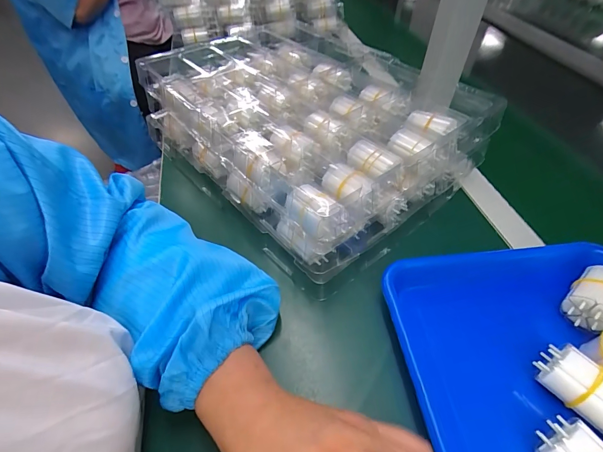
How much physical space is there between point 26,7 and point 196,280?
1285mm

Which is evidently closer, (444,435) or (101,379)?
(101,379)

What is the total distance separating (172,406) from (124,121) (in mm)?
1244

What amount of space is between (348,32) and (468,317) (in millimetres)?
734

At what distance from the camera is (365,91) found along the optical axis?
47.7 cm

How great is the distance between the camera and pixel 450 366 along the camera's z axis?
309mm

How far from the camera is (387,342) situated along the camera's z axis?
0.317 m

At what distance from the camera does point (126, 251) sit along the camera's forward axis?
0.270m

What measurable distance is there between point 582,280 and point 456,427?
0.180m

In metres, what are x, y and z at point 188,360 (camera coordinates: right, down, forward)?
(-0.079, 0.094, 0.230)

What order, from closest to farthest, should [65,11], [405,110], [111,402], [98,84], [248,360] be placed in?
[111,402]
[248,360]
[405,110]
[65,11]
[98,84]

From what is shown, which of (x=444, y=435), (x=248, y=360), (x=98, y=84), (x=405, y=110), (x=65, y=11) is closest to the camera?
(x=248, y=360)

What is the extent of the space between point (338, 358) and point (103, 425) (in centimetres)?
18.4

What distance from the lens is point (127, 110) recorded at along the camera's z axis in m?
1.168

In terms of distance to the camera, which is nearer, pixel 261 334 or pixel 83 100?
pixel 261 334

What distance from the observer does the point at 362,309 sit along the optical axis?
1.086 feet

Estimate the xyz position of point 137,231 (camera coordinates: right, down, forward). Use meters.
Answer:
(-0.142, 0.004, 0.285)

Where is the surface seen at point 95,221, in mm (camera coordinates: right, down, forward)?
(-161, -3, 258)

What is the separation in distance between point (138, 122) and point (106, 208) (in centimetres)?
109.5

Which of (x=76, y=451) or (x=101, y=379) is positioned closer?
(x=76, y=451)

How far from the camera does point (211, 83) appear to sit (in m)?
0.477

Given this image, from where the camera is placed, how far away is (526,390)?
0.291 m

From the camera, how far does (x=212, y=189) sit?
0.433 metres
